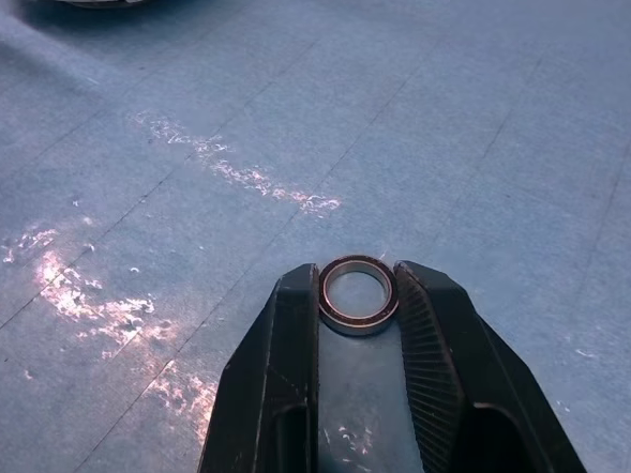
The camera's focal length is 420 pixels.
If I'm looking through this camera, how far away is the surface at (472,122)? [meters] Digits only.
0.152
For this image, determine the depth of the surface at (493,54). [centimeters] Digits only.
17.6
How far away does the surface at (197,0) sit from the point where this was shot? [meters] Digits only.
0.180
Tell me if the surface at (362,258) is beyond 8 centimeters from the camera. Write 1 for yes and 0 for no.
1
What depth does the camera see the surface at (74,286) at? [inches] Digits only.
4.3
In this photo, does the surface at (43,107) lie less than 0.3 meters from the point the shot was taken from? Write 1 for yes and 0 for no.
1
